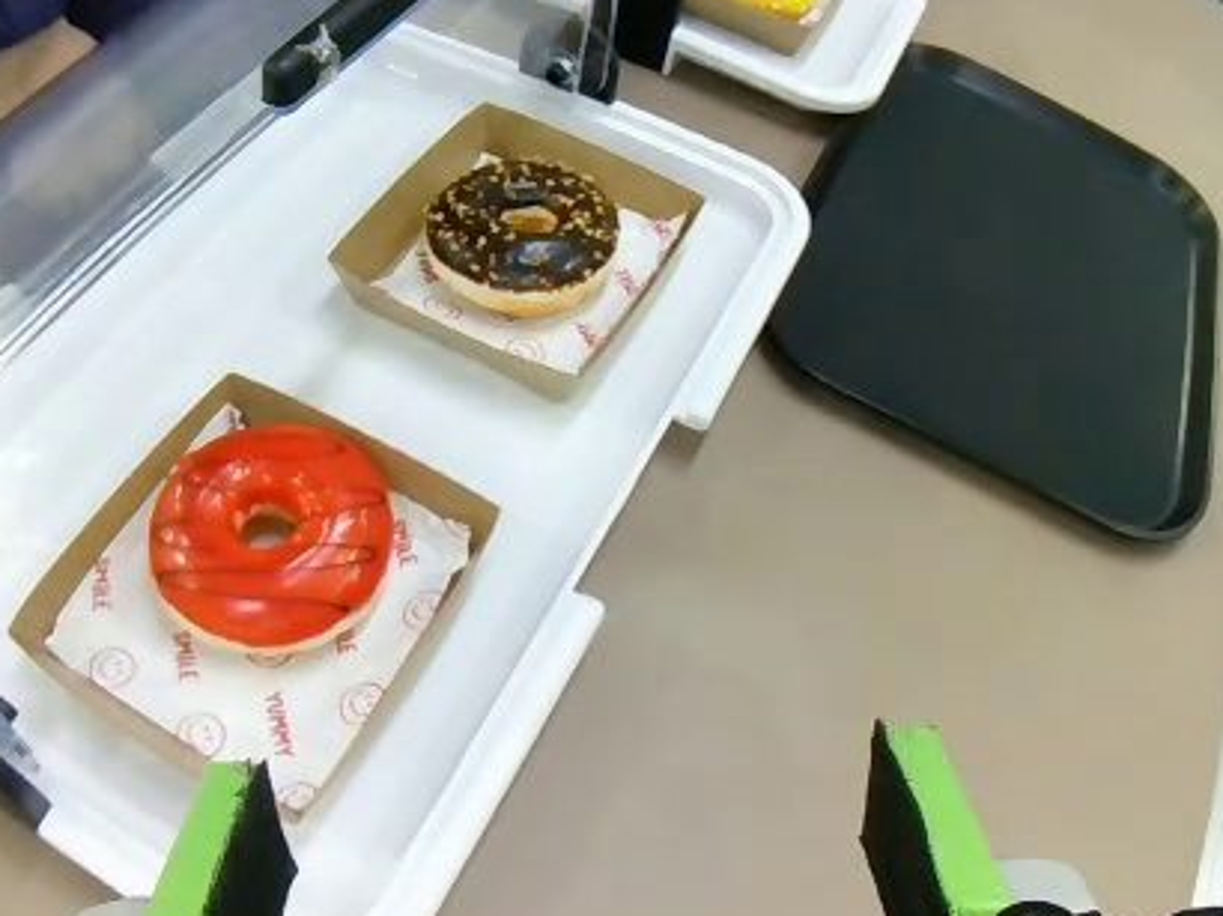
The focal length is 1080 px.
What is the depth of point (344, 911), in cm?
34.6
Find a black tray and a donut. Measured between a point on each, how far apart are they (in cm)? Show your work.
Black tray: at (1000, 287), depth ≈ 56.4 cm
Donut: at (269, 526), depth ≈ 40.0 cm
Difference across the image ≈ 38.6 cm
Depth difference = 56.4 - 40.0 = 16.4 cm
Straight-line distance = sqrt(difference across the image^2 + depth difference^2) = sqrt(38.6^2 + 16.4^2) = 41.9 cm
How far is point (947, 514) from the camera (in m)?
0.471
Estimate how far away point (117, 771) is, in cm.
36.3
